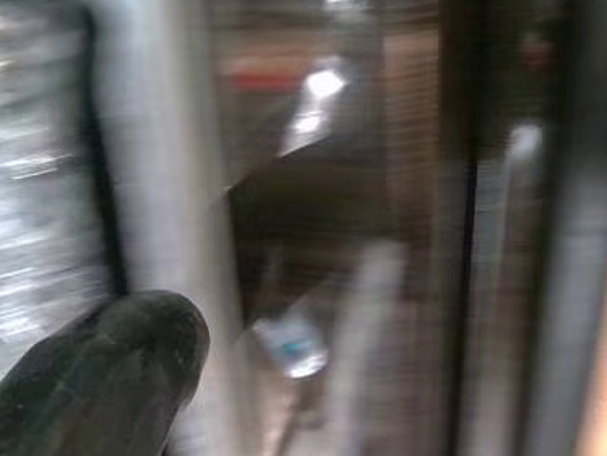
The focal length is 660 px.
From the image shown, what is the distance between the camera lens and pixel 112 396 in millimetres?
70

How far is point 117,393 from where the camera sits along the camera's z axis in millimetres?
72

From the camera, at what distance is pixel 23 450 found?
5.8 centimetres

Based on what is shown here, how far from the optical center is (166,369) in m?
0.087
